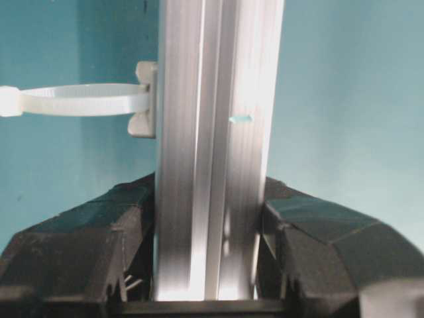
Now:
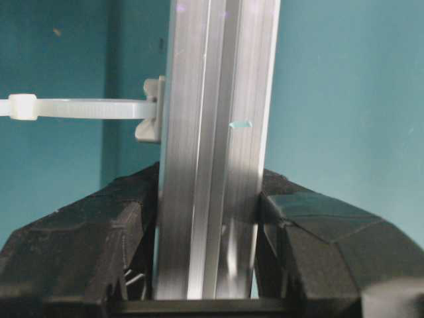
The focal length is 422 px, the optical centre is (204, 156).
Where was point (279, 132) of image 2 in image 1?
hidden
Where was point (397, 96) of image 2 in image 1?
[334, 86]
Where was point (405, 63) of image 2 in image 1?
[339, 62]
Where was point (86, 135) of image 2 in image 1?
[101, 125]
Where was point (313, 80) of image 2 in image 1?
hidden
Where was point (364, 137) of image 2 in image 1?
[310, 118]
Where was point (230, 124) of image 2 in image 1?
moved
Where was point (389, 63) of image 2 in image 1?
[327, 62]
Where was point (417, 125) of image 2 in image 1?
[351, 108]
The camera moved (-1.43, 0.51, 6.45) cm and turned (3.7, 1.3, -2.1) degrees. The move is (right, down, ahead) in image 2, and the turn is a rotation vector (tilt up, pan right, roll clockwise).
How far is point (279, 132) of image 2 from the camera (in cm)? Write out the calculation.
In image 1: hidden, so can't triangulate
Estimated depth: about 19.3 cm
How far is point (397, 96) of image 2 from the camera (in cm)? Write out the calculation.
In image 1: (334, 86)
Lens distortion: small
With the camera's turn undone = (334, 86) rotated by (-3.7, -1.3, 2.1) degrees = (325, 119)
Disparity in x = 325 - 397 = -72 px
Pixels from centre = 325 - 204 = 121 px
Depth = (focal length * move right - pixels from centre * move ahead) / disparity = (422 * (-1.43) - 121 * 6.45) / (-72) = (-603.46 - 780.45) / (-72) = -1383.91 / (-72) = 19.2 cm
